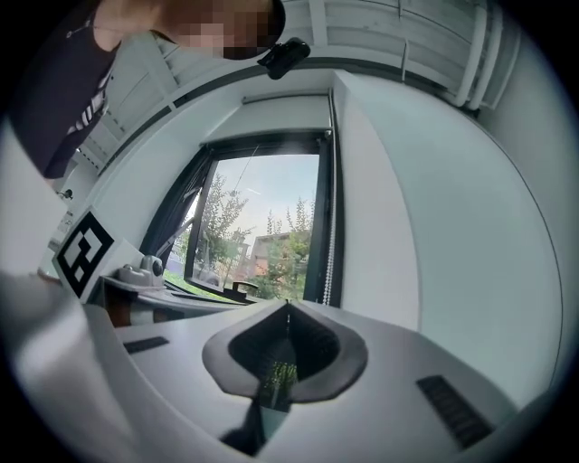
Question: What's the distance between the spot at (x=315, y=109) and the spot at (x=231, y=152)?
[1] 236.6 cm
[2] 114.9 cm
[3] 27.1 cm
[4] 55.8 cm
Answer: 4

Question: Camera distance of the spot at (x=315, y=109)?
[1] 64.0 cm
[2] 100.8 cm
[3] 40.7 cm
Answer: 1

Question: i need the depth for the spot at (x=336, y=227)
[1] 16.5 cm
[2] 8.5 cm
[3] 32.1 cm
Answer: 3

Question: From the camera's point of view, which is nearer: the spot at (x=231, y=152) or the spot at (x=298, y=245)?
[1] the spot at (x=298, y=245)
[2] the spot at (x=231, y=152)
Answer: 1

